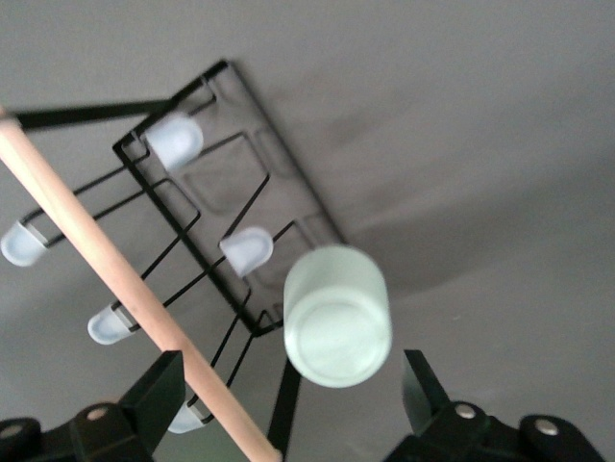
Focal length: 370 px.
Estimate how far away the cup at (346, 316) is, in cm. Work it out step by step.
Real size: about 5.7 cm
Endpoints: (283, 316), (390, 316)
Size in the image = 390 - 283 = 107 px
Distance = focal length * real size / size in the image = 370 * 5.7 / 107 = 19.7 cm
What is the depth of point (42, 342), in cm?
42.1
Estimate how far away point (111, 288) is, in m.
0.179
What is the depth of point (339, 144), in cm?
31.8
